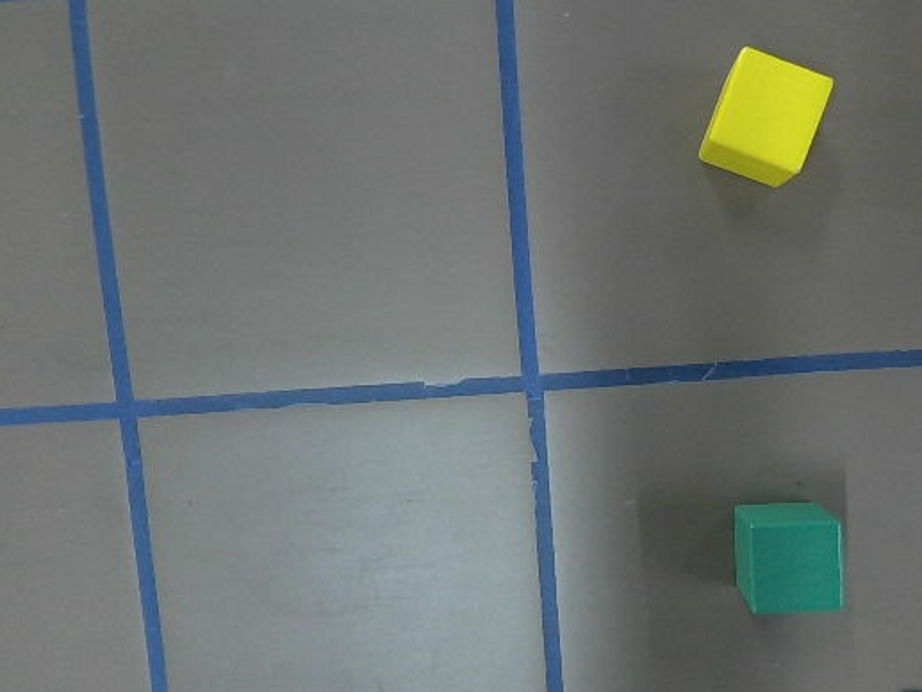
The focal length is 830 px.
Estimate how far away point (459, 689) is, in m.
0.502
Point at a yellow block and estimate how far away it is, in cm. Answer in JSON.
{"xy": [773, 100], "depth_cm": 41.4}
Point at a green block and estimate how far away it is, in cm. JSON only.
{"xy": [789, 543], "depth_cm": 43.8}
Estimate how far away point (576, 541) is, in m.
0.491
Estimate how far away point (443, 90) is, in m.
0.464
